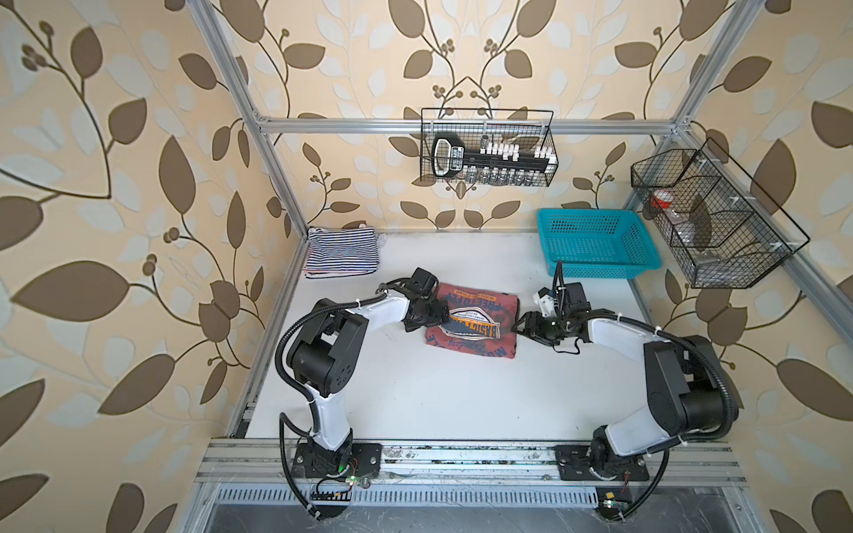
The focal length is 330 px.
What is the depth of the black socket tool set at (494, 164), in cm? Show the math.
Endpoints: (492, 185), (495, 142)
Physical size ≈ 11.7 cm
Apparent size = √((495 - 492)² + (185 - 142)²) = 43 px
Depth = focal length × physical size / apparent size = 330 × 11.7 / 43 = 89.8 cm
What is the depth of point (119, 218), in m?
0.561
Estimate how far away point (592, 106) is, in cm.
90.5
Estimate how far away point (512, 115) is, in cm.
92.0
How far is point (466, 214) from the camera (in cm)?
121.7
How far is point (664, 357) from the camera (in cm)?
47.4
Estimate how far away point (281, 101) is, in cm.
89.6
